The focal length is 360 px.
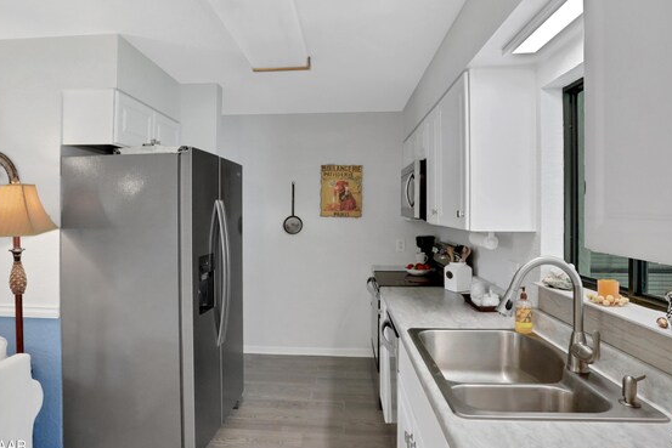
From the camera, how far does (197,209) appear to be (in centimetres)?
198

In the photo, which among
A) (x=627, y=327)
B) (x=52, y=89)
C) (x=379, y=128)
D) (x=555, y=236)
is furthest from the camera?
(x=379, y=128)

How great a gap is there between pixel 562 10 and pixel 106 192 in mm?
2206

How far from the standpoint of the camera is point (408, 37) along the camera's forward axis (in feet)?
7.05

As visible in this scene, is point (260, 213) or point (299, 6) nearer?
point (299, 6)

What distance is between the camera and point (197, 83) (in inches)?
114

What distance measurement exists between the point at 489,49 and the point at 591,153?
3.37 ft

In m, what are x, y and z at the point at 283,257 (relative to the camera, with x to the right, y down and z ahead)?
(-0.56, 0.36, 3.85)

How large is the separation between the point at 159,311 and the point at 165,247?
349mm

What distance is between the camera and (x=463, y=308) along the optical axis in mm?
2096

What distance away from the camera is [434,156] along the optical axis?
7.71 ft

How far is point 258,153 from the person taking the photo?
12.5ft

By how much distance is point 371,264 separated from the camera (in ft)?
12.6

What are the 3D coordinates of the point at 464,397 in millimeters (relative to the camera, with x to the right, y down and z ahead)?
(431, 585, 1274)

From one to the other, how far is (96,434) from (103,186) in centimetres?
137

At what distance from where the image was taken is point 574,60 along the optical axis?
1440 millimetres

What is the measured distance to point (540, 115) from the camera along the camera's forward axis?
170cm

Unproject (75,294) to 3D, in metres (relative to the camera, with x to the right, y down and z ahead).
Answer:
(-1.47, 0.40, 1.98)

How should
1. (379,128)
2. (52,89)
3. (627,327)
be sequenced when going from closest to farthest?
(627,327)
(52,89)
(379,128)

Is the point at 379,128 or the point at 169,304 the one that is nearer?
the point at 169,304

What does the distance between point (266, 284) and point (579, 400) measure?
3.05m

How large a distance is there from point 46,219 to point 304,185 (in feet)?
7.67

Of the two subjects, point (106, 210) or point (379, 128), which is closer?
point (106, 210)
